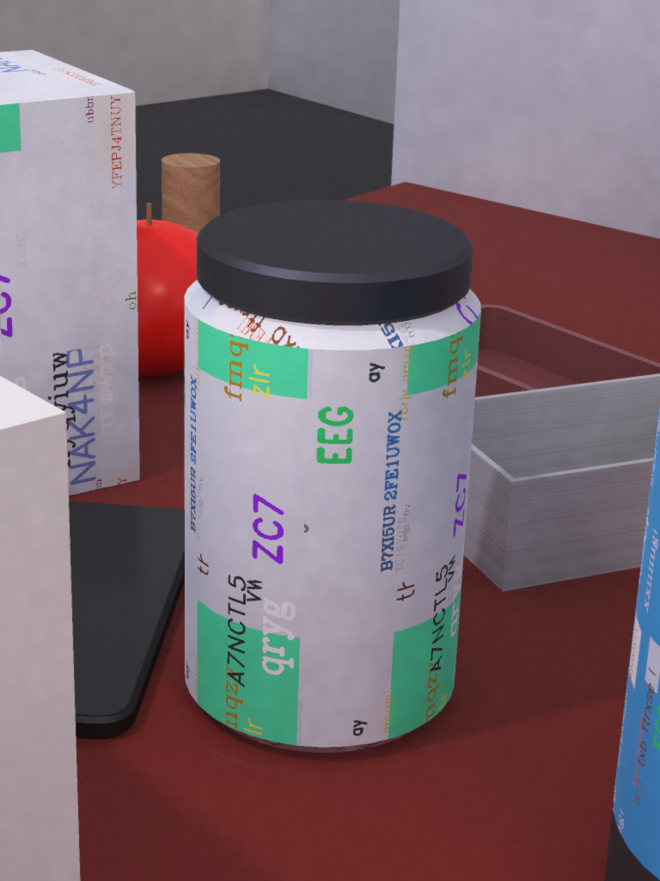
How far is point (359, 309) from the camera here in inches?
18.06

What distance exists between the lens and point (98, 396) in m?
0.670

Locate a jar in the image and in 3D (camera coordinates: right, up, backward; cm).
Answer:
[326,469], at (-0.1, -0.8, -47.3)

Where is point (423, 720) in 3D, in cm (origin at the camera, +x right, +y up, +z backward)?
(2.9, -8.7, -52.1)

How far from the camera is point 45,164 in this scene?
62.3 cm

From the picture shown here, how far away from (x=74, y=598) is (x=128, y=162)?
171 mm

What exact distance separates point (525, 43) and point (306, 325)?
0.667m

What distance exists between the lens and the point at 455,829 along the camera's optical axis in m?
0.483

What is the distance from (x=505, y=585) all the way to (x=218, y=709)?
0.466ft

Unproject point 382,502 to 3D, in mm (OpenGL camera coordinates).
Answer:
(15, -18, -480)

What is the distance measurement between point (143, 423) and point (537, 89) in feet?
1.477

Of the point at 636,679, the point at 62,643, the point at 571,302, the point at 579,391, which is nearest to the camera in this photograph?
the point at 62,643

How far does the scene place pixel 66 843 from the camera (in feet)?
1.150

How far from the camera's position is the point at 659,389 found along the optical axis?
0.707 meters

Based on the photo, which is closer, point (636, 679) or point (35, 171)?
point (636, 679)

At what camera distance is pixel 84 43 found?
421.4cm

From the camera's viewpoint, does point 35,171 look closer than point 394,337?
No

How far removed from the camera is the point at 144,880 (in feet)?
1.499
